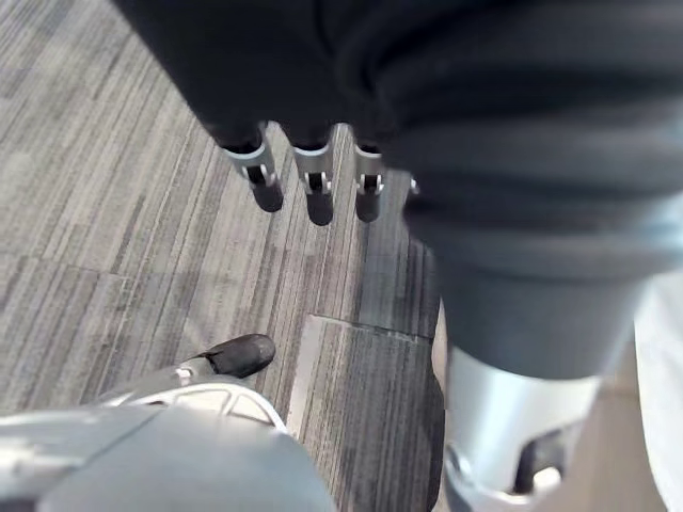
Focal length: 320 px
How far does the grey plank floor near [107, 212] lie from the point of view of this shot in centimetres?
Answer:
around 52.7 cm
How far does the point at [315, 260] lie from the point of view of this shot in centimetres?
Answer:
around 61.3 cm
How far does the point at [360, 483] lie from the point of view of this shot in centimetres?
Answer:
around 52.9 cm
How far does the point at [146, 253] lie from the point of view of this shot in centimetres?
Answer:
around 52.9 cm
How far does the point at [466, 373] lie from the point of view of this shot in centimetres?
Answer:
around 5.8 cm
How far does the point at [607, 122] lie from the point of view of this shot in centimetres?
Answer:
around 3.8 cm
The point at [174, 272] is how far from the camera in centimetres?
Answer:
around 53.4 cm
